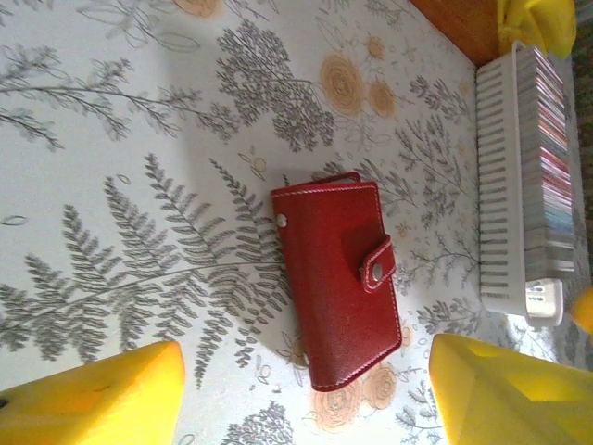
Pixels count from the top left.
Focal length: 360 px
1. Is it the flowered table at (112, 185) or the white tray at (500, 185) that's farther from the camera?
The white tray
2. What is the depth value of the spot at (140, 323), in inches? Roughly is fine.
6 inches
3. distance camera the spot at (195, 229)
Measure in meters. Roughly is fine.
0.16 meters
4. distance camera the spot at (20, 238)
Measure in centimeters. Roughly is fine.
12 centimeters
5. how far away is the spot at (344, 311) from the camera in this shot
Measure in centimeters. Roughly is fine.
19 centimeters
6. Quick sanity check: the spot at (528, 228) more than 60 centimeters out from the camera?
Nope
